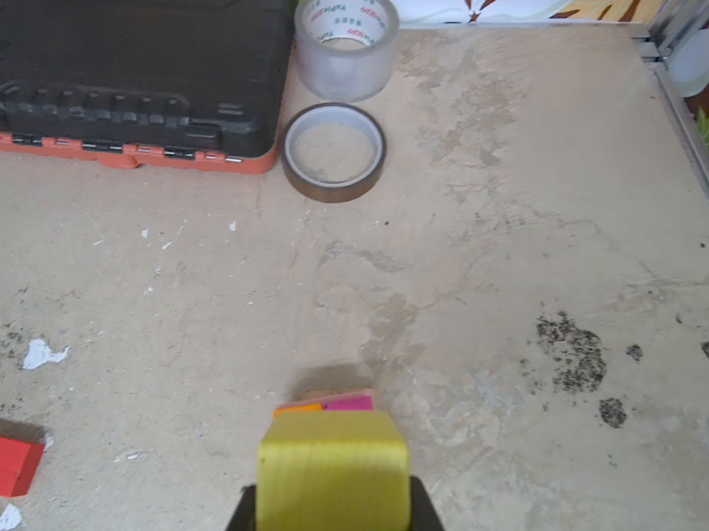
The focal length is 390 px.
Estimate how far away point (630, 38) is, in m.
0.41
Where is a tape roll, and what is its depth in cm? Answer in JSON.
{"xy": [332, 112], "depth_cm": 35.3}
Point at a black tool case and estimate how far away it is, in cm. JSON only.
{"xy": [102, 57], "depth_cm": 31.0}
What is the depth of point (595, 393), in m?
0.27
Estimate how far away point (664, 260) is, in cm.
31.4
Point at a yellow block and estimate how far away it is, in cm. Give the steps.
Position in the image: (332, 458)
Opposite edges: (256, 510), (410, 511)
Size in the image = √((410 − 256)² + (511 − 510)²) = 154 px
Real size ≈ 2.9 cm
Depth = focal length × real size ÷ size in the image = 390 × 2.9 ÷ 154 = 7.3 cm
